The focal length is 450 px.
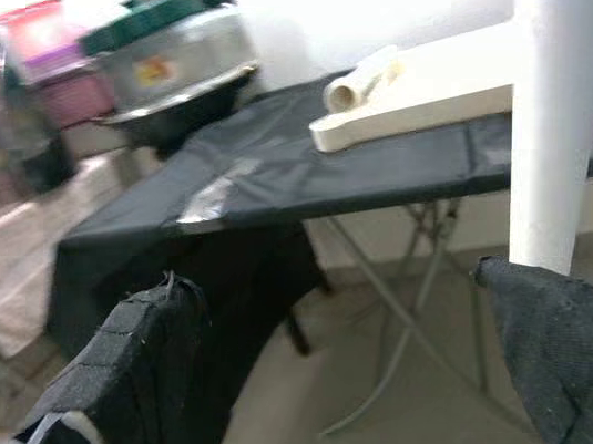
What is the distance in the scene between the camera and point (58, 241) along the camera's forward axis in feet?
2.168

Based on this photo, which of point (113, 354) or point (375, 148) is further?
point (375, 148)

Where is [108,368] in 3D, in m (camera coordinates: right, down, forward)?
(-0.028, 0.022, 0.067)

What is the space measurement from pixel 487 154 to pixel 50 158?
0.973 m

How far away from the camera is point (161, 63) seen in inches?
41.29

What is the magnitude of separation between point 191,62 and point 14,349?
27.50 inches

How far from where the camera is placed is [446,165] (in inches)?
19.32

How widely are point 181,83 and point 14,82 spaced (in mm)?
379

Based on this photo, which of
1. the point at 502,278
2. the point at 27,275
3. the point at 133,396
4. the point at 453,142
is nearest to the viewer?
the point at 133,396

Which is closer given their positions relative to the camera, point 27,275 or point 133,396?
point 133,396

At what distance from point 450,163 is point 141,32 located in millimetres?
793

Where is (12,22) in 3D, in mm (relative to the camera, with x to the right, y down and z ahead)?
(-699, -492, 1154)

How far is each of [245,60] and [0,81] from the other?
556mm

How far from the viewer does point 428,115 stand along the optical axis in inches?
24.12

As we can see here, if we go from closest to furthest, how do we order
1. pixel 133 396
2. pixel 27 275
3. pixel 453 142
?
1. pixel 133 396
2. pixel 453 142
3. pixel 27 275

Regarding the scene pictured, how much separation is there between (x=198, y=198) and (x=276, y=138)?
0.226 metres

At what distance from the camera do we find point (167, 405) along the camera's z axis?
0.263 ft

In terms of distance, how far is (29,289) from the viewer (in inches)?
36.47

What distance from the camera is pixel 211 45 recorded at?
106.1cm

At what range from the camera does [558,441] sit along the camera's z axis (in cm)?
7.3

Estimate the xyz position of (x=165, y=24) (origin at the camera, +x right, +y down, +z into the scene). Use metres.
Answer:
(-0.286, -0.432, 1.013)

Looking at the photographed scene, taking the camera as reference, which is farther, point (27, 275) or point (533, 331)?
point (27, 275)

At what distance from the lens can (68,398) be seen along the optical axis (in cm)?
6.3
